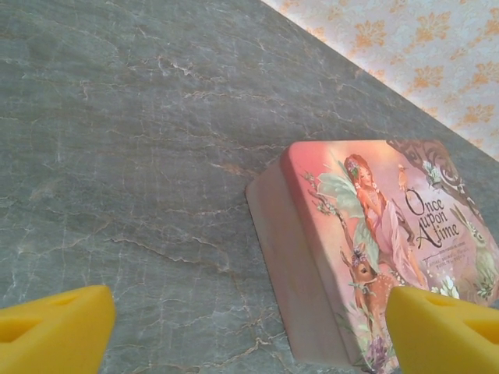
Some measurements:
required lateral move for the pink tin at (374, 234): right
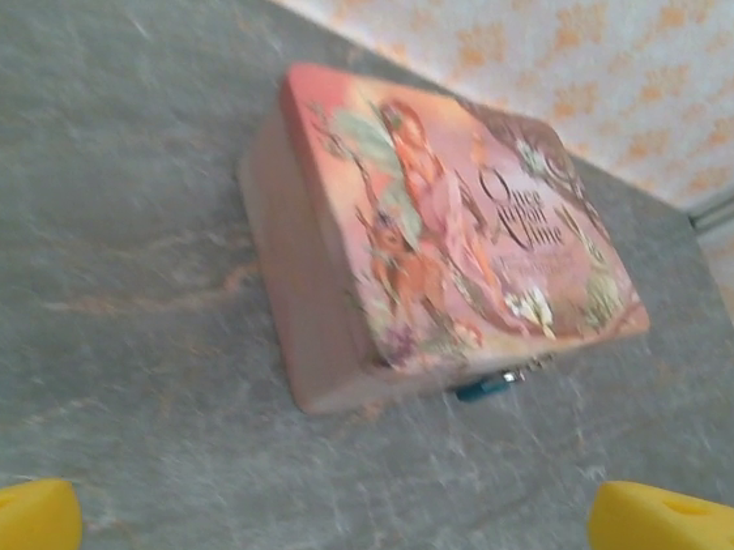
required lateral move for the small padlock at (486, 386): right
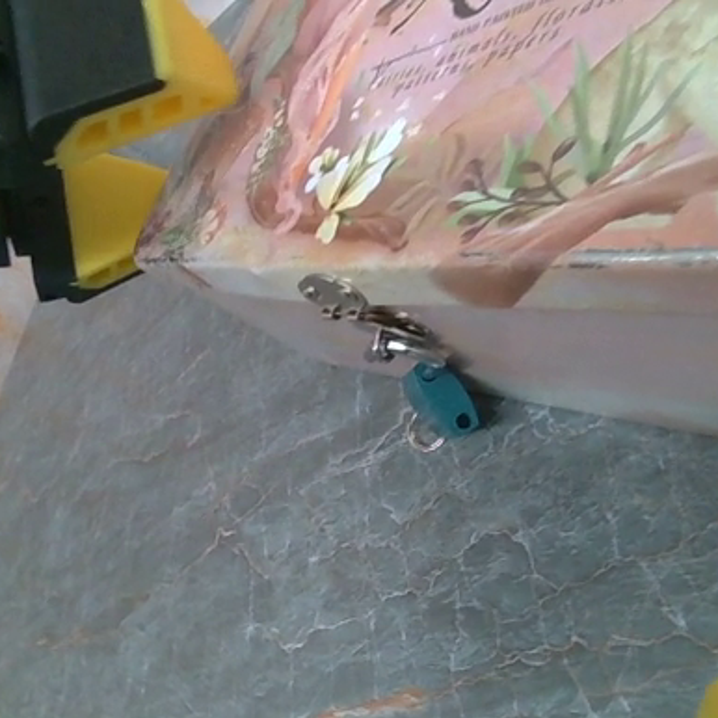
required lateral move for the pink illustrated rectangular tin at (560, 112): right
